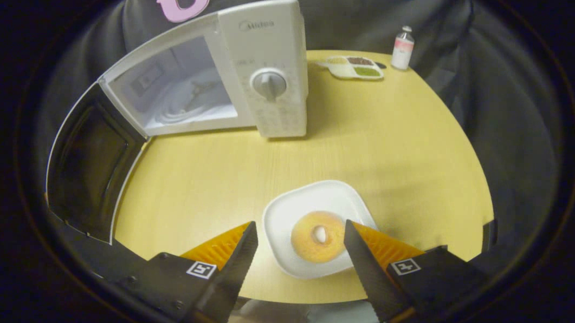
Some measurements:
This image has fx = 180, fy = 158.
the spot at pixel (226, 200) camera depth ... 25.8 cm
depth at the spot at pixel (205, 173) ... 28.9 cm
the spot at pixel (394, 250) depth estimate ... 8.4 cm
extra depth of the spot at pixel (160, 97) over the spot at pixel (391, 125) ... 6.1 cm
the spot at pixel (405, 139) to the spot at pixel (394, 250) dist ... 26.3 cm
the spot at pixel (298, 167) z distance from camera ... 27.2 cm
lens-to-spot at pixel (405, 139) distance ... 26.8 cm
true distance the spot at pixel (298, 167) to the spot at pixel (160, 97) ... 43.1 cm
